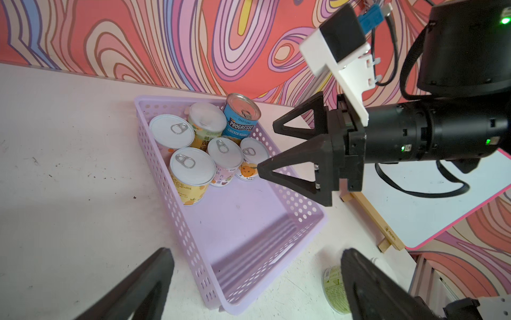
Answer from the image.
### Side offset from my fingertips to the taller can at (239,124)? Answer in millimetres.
From here, 35 mm to the left.

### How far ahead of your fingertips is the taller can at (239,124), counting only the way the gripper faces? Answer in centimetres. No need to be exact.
That'd be 31 cm.

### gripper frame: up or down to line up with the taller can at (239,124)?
Shift down.

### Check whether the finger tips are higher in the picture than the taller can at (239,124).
No.

